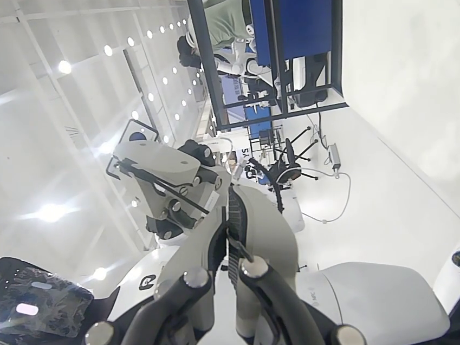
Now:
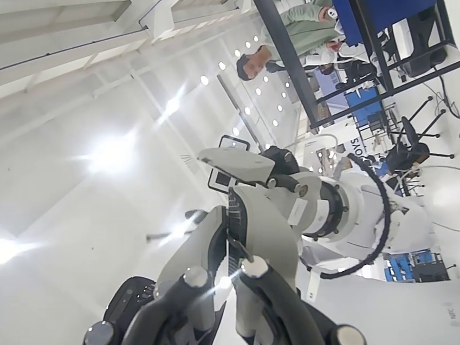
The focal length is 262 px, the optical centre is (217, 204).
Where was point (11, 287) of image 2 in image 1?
out of view
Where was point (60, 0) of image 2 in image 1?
out of view
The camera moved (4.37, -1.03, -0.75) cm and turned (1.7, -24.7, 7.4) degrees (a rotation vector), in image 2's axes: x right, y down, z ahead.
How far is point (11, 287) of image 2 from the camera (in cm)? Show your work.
In image 1: out of view, so can't triangulate
Depth by eye ≈ 265.6 cm
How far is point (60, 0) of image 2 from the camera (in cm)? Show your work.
In image 1: out of view, so can't triangulate
Depth by eye ≈ 332.4 cm
